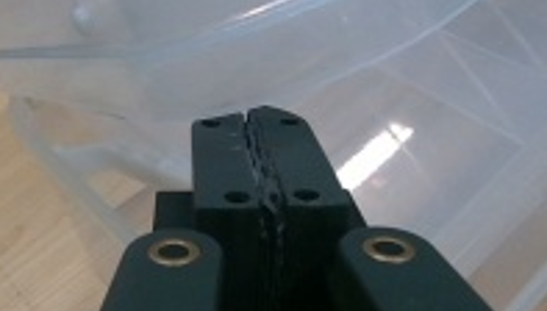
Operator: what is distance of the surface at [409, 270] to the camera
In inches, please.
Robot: 3
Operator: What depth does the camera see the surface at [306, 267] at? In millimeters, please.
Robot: 87
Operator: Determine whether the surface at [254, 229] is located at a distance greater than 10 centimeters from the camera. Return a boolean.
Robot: False
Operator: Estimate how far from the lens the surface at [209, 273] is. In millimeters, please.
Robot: 74
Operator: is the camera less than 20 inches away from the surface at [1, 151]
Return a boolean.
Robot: True
